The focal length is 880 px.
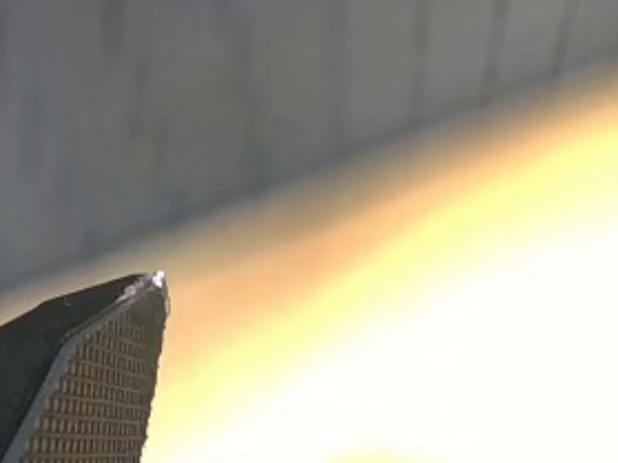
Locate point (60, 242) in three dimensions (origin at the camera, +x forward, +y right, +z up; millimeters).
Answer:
(248, -68, -3)

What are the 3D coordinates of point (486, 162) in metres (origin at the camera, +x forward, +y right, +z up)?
(0.261, 0.054, 0.021)

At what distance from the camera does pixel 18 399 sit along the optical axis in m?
0.07

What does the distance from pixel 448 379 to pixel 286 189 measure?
0.246 ft

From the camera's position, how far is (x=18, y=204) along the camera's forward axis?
230 millimetres

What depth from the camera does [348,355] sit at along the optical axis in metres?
0.23

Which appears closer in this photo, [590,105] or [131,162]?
[131,162]

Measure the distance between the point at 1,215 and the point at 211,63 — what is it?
0.224 ft

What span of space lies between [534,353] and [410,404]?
3.6cm

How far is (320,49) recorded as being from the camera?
0.22m

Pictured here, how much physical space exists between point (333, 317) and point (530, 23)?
0.334ft

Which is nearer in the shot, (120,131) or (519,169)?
(120,131)

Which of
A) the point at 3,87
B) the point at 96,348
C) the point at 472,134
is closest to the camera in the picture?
the point at 96,348

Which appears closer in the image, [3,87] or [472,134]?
[3,87]

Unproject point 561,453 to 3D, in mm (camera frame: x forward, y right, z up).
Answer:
(217, 64, -56)

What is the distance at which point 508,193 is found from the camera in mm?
255

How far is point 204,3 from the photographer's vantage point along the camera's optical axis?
0.20 meters

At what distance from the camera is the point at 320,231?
0.25 m

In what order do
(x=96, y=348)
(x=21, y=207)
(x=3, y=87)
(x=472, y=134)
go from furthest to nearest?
(x=472, y=134), (x=21, y=207), (x=3, y=87), (x=96, y=348)

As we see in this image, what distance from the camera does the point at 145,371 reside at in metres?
0.10

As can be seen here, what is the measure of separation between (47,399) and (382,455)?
16.0 centimetres

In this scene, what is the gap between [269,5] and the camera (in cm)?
20.5

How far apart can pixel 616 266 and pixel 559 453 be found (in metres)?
0.06
